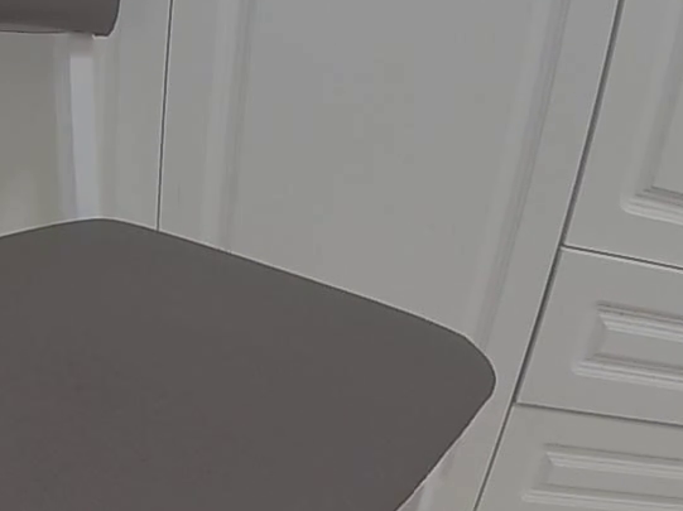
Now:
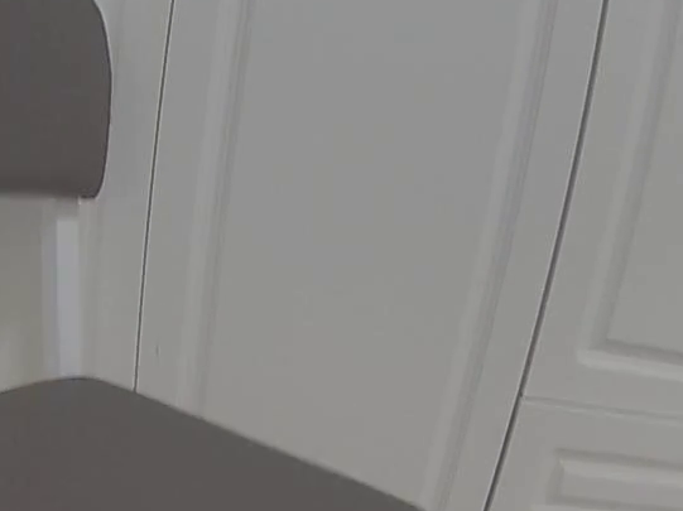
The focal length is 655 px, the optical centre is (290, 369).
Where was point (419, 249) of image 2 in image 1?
[456, 85]
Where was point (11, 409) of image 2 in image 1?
[29, 249]
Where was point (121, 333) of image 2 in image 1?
[143, 182]
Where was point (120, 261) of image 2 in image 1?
[140, 106]
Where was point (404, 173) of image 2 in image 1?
[439, 4]
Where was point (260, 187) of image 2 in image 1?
[286, 21]
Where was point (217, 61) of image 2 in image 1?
out of view
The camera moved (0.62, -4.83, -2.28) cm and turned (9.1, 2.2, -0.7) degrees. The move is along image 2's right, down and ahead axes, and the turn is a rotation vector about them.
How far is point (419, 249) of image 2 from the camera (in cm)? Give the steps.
In image 1: (456, 85)
Lens distortion: too large to triangulate
Depth by eye: about 62.0 cm
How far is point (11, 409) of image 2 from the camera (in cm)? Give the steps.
In image 1: (29, 249)
Lens distortion: too large to triangulate
Depth by eye: about 48.2 cm
